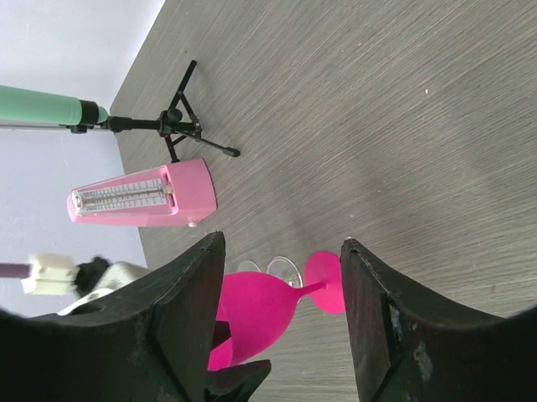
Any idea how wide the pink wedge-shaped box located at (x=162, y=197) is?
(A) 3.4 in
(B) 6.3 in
(A) 3.4 in

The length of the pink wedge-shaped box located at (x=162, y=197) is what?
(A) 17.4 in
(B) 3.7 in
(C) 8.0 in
(C) 8.0 in

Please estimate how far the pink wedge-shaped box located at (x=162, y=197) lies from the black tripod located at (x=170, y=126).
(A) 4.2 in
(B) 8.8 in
(A) 4.2 in

